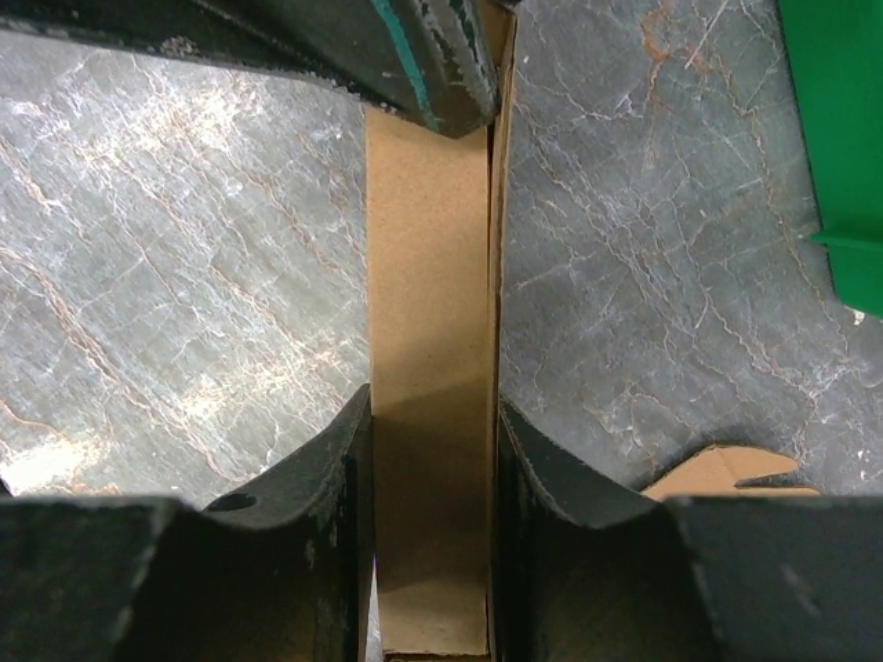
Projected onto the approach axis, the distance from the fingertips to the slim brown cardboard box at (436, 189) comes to 1.0 cm.
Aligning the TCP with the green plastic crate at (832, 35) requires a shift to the right.
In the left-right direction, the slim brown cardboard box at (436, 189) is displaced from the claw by 0.2 cm right.
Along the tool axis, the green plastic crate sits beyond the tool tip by 8.9 cm.
